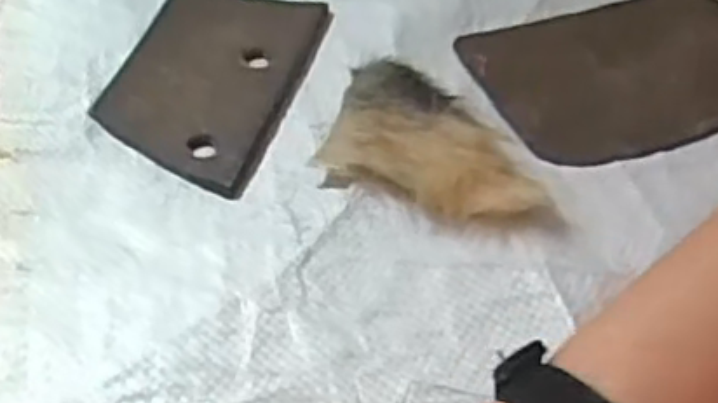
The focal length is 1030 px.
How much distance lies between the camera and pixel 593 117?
1.938 ft

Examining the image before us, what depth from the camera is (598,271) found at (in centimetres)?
48.7

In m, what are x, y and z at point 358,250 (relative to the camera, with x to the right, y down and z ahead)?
(0.000, 0.023, 0.491)

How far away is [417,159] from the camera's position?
51.6 cm

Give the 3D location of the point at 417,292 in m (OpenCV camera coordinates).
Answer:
(0.027, 0.041, 0.475)

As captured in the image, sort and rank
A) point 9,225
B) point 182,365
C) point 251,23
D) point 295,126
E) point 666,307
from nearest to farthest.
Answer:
point 666,307
point 182,365
point 9,225
point 295,126
point 251,23

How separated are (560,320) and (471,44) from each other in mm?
221

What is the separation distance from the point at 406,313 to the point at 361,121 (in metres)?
0.12

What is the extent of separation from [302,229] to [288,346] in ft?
0.24

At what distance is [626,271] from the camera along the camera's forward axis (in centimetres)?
49.0

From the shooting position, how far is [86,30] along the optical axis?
22.81 inches

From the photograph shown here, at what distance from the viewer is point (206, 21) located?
1.991 feet

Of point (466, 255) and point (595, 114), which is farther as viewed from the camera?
point (595, 114)

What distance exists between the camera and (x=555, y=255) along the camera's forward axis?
1.610 ft

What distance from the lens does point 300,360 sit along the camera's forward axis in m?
0.44

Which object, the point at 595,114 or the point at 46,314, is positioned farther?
the point at 595,114

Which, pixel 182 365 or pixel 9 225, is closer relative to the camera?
pixel 182 365

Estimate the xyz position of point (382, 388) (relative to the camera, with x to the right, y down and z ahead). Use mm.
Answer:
(10, 77, 429)

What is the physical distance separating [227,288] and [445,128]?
148 millimetres

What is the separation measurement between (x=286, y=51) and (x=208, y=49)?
46 mm

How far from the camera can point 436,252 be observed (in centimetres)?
49.4

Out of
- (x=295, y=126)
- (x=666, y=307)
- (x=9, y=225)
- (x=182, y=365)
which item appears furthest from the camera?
(x=295, y=126)

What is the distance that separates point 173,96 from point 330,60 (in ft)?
0.33
